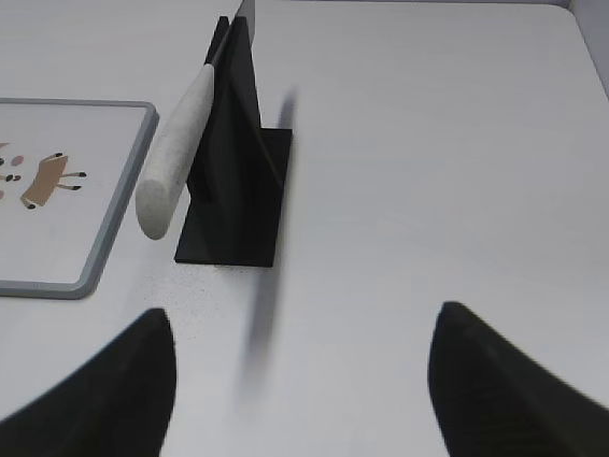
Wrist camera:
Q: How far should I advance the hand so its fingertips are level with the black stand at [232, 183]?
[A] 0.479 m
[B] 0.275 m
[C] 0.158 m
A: [B]
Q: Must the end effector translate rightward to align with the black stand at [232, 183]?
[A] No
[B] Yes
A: [A]
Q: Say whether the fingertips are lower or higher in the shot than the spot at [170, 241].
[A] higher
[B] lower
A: [B]
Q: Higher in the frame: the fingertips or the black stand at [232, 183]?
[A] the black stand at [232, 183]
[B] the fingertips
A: [A]
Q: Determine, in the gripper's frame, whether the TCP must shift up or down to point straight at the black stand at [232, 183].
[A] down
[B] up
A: [A]
